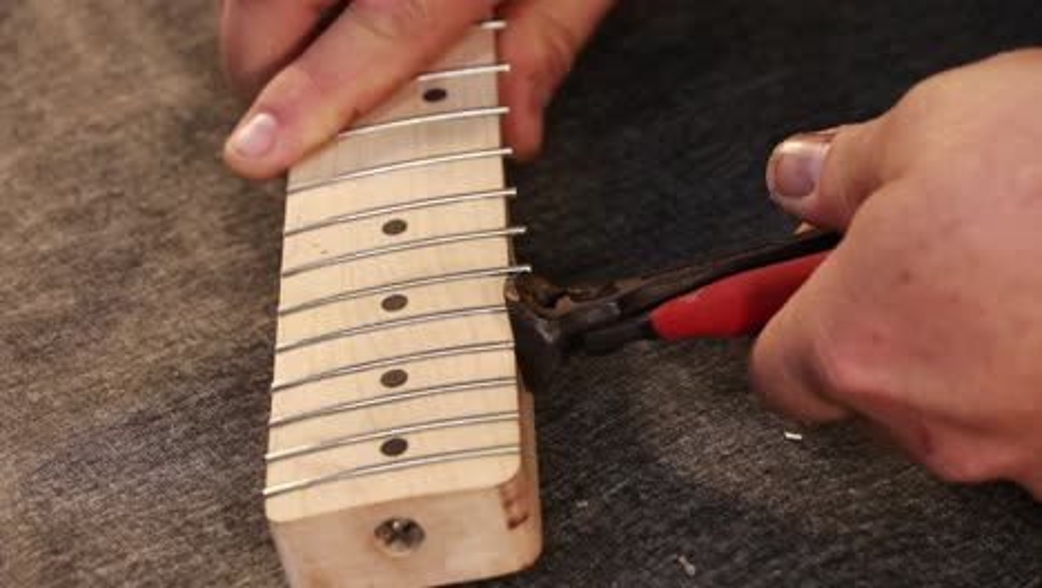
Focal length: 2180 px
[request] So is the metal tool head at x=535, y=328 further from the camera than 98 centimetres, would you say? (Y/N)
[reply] N
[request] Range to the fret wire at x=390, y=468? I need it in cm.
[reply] 46.8 centimetres
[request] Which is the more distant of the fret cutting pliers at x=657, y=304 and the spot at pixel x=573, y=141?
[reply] the spot at pixel x=573, y=141
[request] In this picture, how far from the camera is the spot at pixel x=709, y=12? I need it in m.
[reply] 0.655 metres
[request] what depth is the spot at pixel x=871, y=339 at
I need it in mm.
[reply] 455 millimetres
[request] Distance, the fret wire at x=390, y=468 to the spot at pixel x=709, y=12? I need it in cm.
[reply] 23.9 centimetres
